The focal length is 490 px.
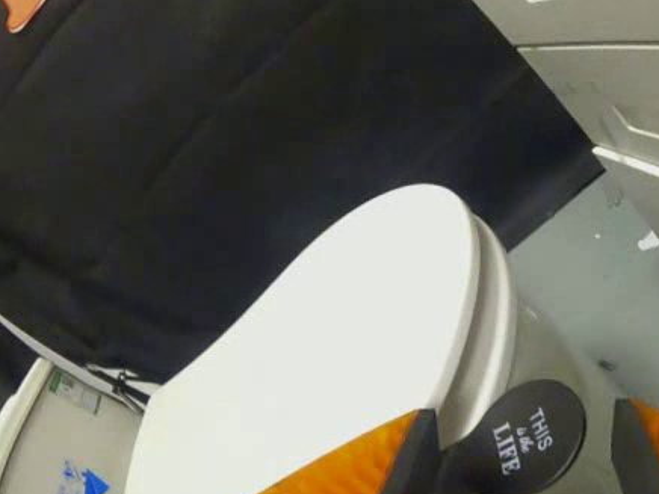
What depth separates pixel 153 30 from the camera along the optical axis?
2.798 ft

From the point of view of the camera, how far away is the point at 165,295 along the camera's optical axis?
52.64 inches

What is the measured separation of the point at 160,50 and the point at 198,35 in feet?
0.280

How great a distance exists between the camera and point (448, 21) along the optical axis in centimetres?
88.3

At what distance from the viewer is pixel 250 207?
1159mm

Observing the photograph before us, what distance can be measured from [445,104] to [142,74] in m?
0.657

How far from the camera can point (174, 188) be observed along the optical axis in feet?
3.621

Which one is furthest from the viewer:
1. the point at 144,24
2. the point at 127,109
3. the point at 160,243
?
the point at 160,243

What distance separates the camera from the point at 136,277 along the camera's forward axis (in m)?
1.282

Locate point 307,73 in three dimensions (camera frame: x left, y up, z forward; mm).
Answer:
(65, 390, 947)

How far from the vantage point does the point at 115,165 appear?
3.429 ft

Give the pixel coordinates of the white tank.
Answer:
(52, 481)

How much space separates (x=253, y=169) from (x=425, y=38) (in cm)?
48.5

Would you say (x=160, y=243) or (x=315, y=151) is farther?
(x=160, y=243)

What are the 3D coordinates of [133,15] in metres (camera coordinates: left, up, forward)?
(0.434, 0.481, 0.824)

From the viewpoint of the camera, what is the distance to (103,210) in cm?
112.6

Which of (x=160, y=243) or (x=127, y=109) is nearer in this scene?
(x=127, y=109)

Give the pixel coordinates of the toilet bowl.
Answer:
[529, 339]

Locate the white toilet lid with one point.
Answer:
(325, 354)

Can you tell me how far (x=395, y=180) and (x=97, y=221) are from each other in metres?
0.756
